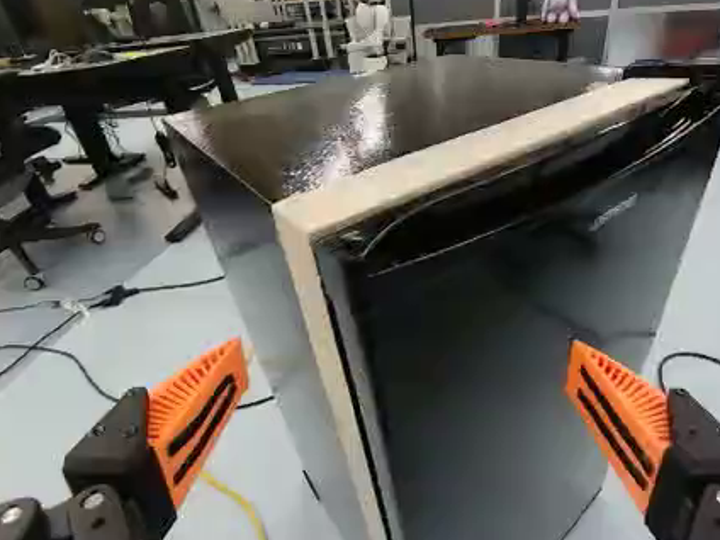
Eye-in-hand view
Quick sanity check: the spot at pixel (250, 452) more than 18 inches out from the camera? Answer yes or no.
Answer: yes
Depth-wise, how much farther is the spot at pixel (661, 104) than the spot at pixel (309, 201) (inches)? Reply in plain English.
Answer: Around 4.1 inches deeper.
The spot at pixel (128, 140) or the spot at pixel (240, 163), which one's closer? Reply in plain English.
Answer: Closer: the spot at pixel (240, 163)
